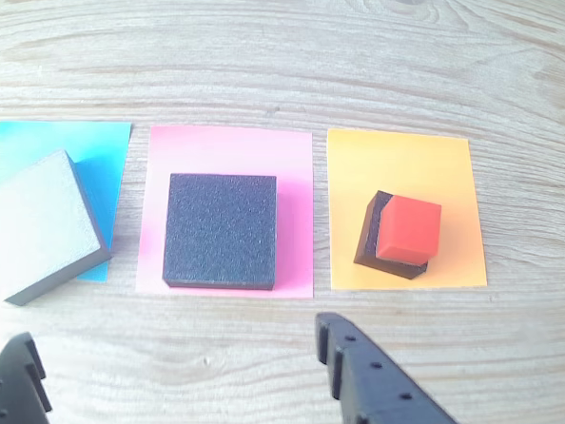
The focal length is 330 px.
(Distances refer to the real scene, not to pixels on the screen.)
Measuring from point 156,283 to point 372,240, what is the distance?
0.196 meters

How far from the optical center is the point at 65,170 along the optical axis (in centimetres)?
29.0

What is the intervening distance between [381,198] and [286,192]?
88 mm

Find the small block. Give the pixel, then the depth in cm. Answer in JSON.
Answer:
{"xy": [377, 247], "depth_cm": 28.4}

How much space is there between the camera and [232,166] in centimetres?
32.9

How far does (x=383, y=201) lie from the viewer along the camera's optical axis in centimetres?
29.7

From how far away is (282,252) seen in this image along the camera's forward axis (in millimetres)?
303

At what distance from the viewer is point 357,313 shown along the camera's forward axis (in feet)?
0.956

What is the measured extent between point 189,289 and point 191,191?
0.286 ft

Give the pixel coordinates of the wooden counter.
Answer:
(275,47)

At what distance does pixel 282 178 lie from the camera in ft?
1.074

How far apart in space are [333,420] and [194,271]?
6.48 inches

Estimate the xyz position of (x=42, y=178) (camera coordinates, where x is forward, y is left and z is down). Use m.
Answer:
(0.285, 0.211, -0.030)

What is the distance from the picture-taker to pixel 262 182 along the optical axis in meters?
0.288

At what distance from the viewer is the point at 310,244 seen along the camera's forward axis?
0.308 m

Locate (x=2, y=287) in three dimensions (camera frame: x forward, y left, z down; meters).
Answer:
(0.258, 0.227, 0.061)
